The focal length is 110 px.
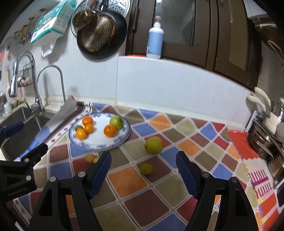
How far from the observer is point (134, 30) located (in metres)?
0.349

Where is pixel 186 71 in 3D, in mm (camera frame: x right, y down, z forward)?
(165, -195, 362)

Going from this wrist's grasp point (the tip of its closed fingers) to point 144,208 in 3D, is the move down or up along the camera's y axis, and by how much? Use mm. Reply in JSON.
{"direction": "down", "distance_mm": 135}

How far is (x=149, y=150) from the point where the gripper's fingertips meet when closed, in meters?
0.157

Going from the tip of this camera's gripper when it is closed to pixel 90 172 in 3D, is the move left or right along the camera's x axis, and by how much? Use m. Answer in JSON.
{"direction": "left", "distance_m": 0.043}

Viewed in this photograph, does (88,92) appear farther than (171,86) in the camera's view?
Yes

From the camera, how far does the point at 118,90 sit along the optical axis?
0.439m

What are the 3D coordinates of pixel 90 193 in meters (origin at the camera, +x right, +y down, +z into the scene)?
(-0.036, 0.048, 0.055)

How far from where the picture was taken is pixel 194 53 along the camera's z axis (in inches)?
14.64

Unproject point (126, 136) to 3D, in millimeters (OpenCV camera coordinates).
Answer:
(-52, 43, 335)

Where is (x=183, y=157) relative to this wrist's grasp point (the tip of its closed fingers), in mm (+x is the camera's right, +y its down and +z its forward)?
(36, -3, -34)

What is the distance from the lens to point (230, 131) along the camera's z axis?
435 mm

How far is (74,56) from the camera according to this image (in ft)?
1.193

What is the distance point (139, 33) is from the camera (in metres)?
0.357

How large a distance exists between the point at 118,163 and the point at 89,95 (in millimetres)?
363

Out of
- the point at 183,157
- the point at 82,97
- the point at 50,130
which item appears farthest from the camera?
the point at 82,97

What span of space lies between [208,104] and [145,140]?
32.0 cm

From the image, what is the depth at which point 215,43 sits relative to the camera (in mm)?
320

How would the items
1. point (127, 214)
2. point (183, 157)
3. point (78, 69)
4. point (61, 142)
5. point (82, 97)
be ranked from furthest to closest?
1. point (82, 97)
2. point (78, 69)
3. point (61, 142)
4. point (127, 214)
5. point (183, 157)

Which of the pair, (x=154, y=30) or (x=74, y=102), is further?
(x=74, y=102)

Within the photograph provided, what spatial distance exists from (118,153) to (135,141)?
70mm

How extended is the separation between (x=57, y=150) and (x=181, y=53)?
589 millimetres

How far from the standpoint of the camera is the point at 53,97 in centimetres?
48.3

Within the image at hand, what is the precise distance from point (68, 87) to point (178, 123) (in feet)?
1.845

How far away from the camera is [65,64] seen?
386mm

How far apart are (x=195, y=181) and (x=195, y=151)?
29.5 centimetres
